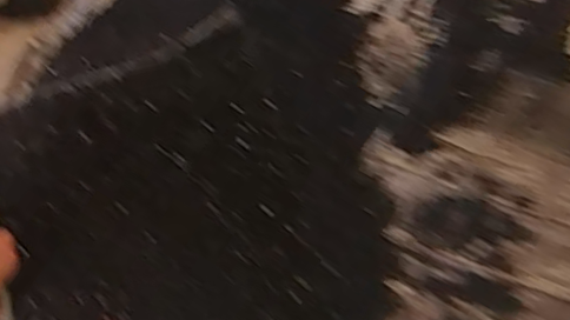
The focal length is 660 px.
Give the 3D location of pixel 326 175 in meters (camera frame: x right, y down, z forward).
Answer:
(0.055, 0.021, 0.908)

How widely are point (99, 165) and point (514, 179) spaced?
0.637m

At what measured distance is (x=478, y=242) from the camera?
91.8 centimetres

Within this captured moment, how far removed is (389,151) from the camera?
0.929 metres

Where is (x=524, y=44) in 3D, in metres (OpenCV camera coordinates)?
(0.341, -0.167, 0.977)

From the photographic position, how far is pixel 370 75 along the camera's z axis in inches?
37.19

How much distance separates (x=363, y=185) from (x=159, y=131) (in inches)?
18.49

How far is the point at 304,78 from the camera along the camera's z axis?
3.052 ft

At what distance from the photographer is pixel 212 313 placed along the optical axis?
0.472 m

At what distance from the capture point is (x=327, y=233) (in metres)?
0.900

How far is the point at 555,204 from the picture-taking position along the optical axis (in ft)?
3.054

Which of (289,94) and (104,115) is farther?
(289,94)

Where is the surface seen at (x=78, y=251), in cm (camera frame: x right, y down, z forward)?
(-15.3, 6.7, 47.9)

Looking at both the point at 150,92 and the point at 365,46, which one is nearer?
the point at 150,92

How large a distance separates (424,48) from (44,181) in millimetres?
629

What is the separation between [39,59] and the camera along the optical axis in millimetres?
915

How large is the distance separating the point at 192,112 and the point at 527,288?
595mm

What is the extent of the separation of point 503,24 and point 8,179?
0.749 meters

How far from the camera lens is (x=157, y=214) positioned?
0.472 metres

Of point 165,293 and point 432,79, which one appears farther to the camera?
point 432,79

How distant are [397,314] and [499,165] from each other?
250mm
